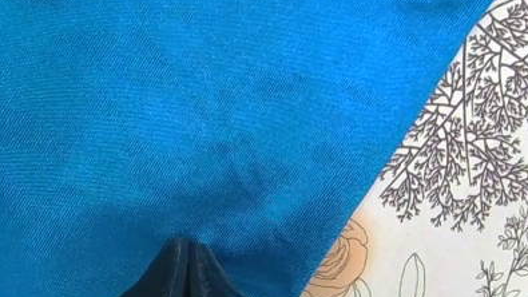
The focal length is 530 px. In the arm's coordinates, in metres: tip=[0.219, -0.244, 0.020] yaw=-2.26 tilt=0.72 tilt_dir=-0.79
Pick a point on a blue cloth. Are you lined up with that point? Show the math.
Blue cloth: at (50, 70)
Where the gripper would land, going straight down: (187, 252)
Gap right in the image ≈ -0.036 m
Gap up in the image ≈ 0.050 m
Image right, in the arm's axes = (cos(yaw), sin(yaw)) = (cos(-2.26), sin(-2.26)) = (-0.636, -0.772)
Image up, in the arm's axes = (-sin(yaw), cos(yaw)) = (0.772, -0.636)
Move = gap right × image right + gap up × image up = -0.036 × (-0.636, -0.772) + 0.050 × (0.772, -0.636) = (0.061, -0.004) m
Target = tip + move = (0.219, -0.244) + (0.061, -0.004) = (0.280, -0.248) m
Length of the move = √(0.061² + (-0.004)²) = 0.061 m
Lined up (within 0.02 m)? 0.061 ≥ 0.02, so no
